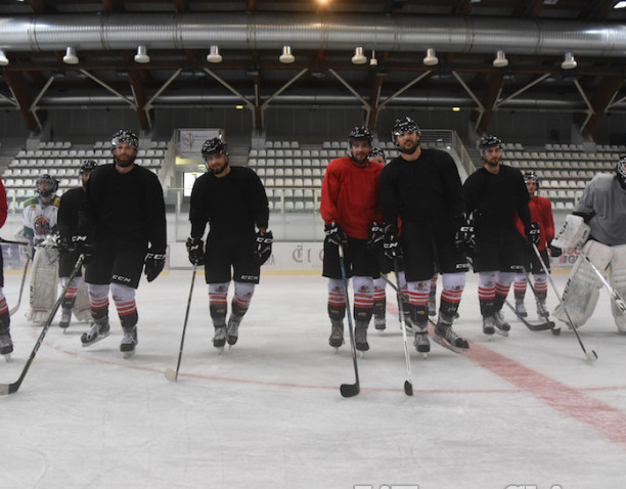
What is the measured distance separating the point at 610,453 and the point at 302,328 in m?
3.37

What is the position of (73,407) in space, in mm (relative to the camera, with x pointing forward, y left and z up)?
(2644, 1197, -813)

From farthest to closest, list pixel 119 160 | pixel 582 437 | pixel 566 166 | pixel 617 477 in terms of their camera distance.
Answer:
pixel 566 166, pixel 119 160, pixel 582 437, pixel 617 477

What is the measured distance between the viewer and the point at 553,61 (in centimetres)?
1694

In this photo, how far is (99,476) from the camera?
6.06 ft

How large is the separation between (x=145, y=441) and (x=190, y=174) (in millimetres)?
13113

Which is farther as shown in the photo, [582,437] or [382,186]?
[382,186]

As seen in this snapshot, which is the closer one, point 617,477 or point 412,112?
point 617,477

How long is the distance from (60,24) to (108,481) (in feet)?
47.3

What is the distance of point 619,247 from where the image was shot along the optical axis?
15.8ft

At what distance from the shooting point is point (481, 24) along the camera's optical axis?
46.4 ft

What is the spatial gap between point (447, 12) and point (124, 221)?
14.2m

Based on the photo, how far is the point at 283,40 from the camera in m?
13.6

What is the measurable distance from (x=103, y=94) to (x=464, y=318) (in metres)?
16.2

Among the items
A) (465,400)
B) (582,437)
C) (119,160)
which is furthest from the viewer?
(119,160)

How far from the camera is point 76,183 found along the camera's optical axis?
16.1 m

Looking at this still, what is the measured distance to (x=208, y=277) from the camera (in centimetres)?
418

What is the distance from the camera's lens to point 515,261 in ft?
15.3

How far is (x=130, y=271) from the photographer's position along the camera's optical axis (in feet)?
12.7

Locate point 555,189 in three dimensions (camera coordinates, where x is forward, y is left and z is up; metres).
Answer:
(15.68, -7.12, 1.61)

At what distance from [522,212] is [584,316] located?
1109mm

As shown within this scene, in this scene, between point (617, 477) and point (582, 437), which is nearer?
point (617, 477)

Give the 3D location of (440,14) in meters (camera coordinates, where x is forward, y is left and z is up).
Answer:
(14.31, -3.46, 6.24)
